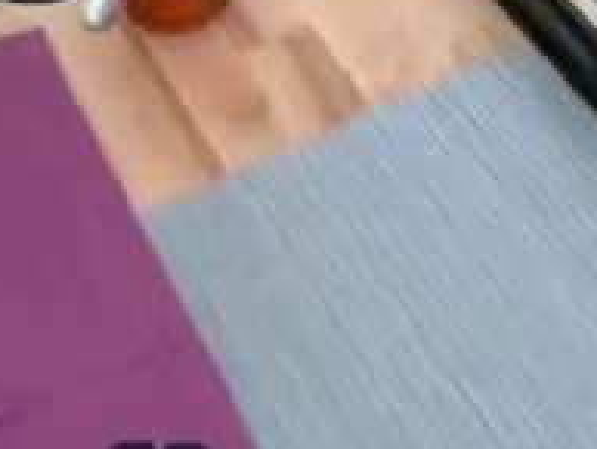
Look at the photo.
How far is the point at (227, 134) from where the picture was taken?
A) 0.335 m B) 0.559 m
B
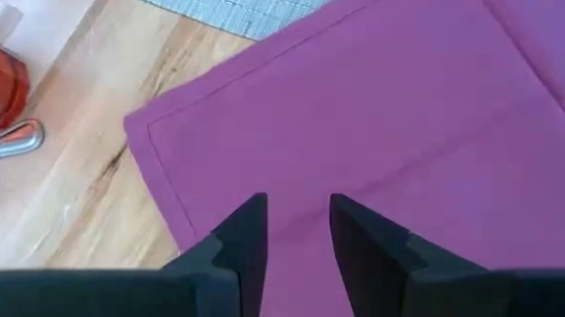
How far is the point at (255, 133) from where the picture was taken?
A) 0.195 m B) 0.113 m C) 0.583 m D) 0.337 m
A
